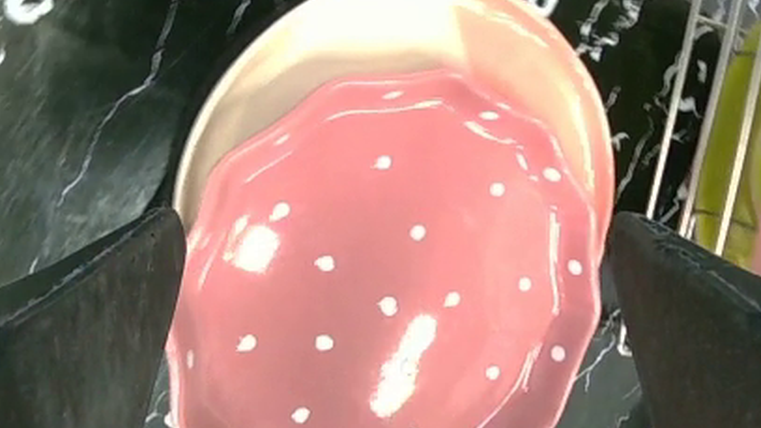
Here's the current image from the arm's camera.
Prompt: how far forward along the gripper's pointing direction is the pink plate at (389,307) relative to the finger tips
[A] 0.06m
[B] 0.11m
Response: A

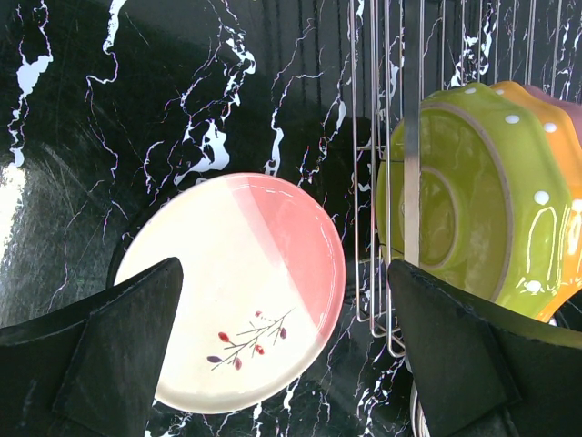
Prompt: how far forward along the gripper's pointing direction is the lime-green plate at (496,199) relative to the finger tips
[A] 0.04m
[B] 0.06m
[C] 0.09m
Response: B

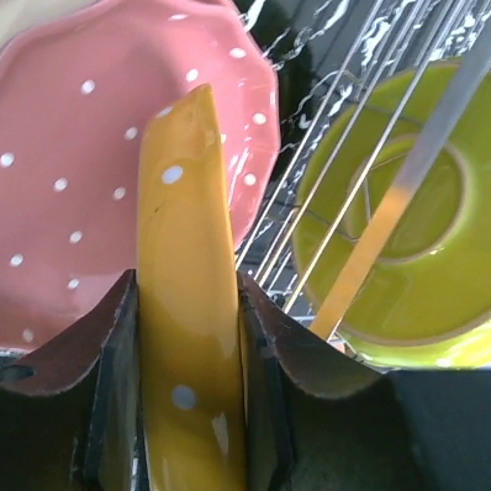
Prompt: how far forward along the gripper's pointing direction is the pink plate at (32,170) relative to the finger tips
[A] 0.07m
[B] 0.14m
Response: A

